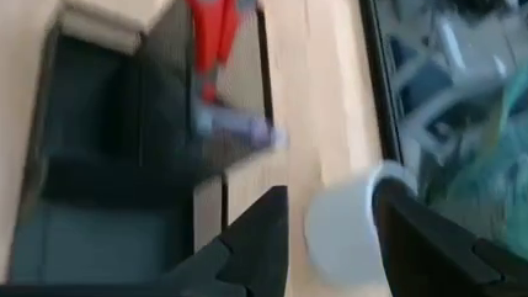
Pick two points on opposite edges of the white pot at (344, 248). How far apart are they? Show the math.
Actual span ≈ 10.9 cm
Edge pixels: (332, 284), (374, 168)
Span in the image = √((374 − 332)² + (284 − 168)²) = 123 px
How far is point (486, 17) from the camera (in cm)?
282.2
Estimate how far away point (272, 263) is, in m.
0.075
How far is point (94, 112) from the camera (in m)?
0.262
